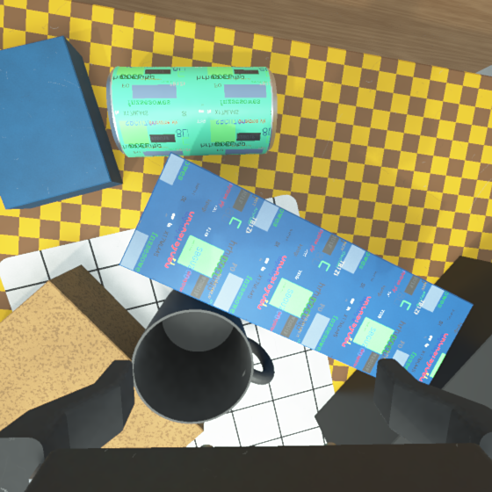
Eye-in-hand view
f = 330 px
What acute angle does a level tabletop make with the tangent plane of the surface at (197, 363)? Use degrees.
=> 87 deg
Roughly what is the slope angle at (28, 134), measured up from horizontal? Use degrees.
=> 0 deg
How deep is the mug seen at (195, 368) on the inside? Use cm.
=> 9.9 centimeters
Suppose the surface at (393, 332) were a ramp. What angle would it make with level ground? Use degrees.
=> 0 deg
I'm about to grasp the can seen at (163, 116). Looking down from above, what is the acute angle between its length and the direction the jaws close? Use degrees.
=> 3 deg
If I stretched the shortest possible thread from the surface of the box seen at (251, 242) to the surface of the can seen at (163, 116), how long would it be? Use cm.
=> 0.9 centimeters
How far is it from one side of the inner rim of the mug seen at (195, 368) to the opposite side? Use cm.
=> 7.9 centimeters
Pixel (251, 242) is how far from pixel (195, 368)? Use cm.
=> 15.2 centimeters
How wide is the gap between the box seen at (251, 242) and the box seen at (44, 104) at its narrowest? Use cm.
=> 4.5 centimeters
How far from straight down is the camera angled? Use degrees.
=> 10 deg
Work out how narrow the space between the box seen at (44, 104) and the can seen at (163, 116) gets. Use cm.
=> 1.4 centimeters
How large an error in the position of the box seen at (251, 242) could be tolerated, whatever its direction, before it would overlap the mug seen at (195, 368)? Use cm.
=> 0.7 centimeters
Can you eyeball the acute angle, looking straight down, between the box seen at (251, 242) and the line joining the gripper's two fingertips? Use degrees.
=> 25 deg
